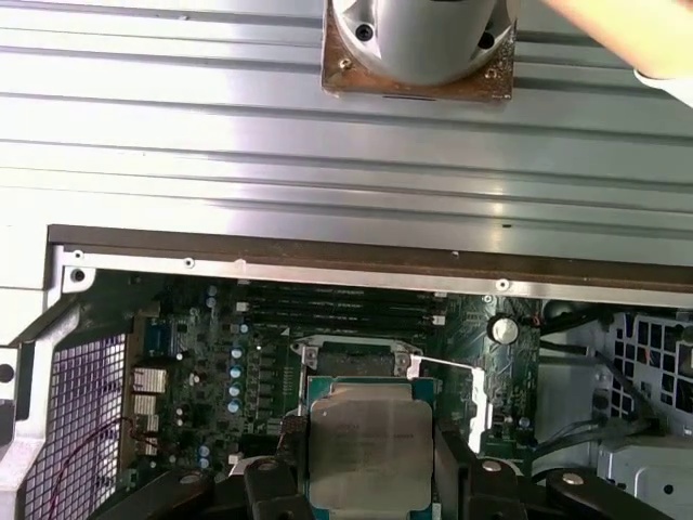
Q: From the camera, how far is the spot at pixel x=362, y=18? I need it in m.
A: 0.327 metres from the camera.
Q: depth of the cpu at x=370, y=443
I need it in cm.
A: I'd estimate 14.9 centimetres.
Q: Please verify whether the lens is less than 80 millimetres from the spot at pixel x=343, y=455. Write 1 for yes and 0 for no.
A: 0
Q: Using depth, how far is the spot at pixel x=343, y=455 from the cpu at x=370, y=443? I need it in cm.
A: Around 1.0 centimetres.
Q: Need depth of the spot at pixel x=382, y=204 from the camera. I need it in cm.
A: Roughly 36.0 centimetres from the viewpoint.
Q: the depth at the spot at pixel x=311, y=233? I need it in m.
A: 0.188 metres, roughly.
